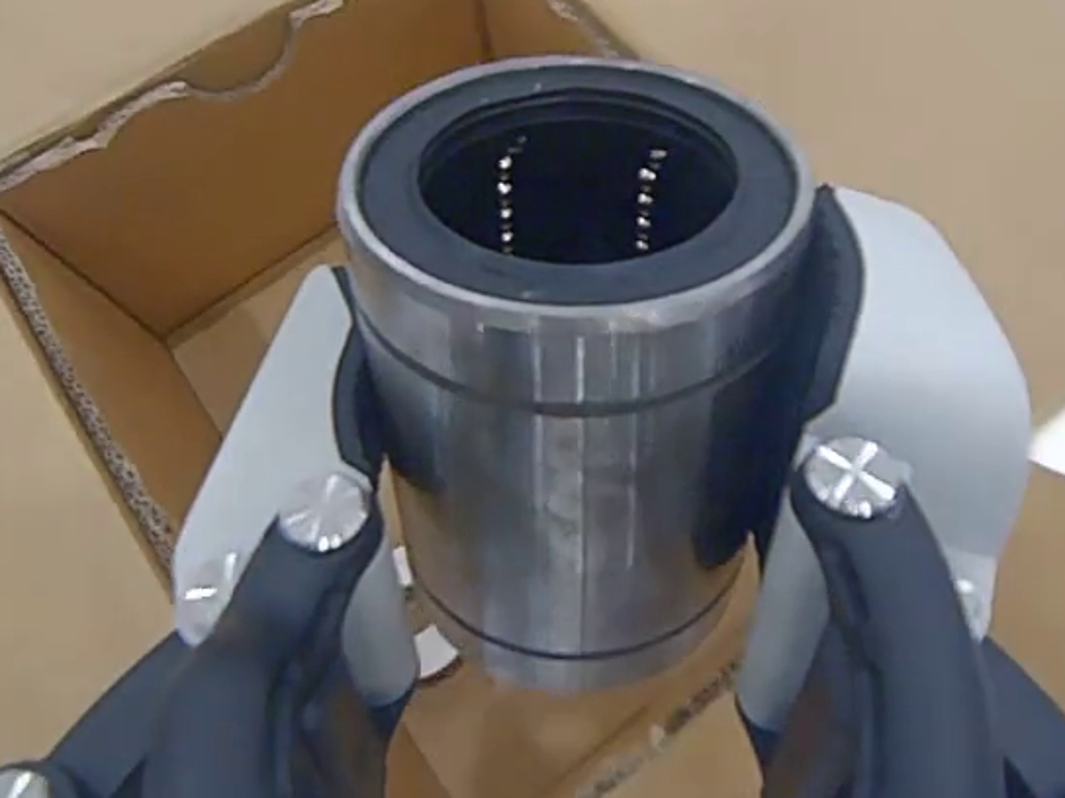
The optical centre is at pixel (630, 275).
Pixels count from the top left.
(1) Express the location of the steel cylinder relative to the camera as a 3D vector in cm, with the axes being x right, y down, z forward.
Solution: -0.4, 0.9, 8.9
